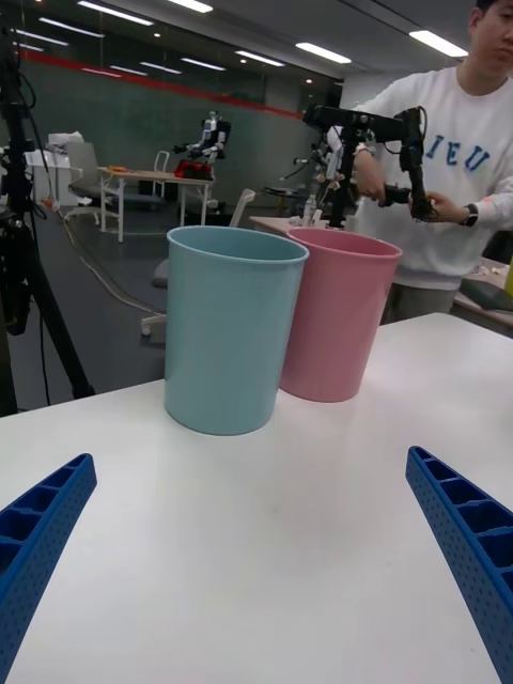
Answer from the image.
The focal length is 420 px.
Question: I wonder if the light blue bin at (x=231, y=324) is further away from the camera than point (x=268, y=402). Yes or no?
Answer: no

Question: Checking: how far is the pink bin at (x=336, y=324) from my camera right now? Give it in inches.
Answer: 20.4 inches

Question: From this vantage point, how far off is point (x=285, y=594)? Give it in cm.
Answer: 31.5 centimetres

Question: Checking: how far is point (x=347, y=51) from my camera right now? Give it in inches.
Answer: 192.7 inches

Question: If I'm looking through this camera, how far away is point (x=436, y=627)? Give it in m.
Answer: 0.313 metres

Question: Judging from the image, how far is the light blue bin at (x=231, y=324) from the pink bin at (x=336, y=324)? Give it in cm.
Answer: 16.6 centimetres

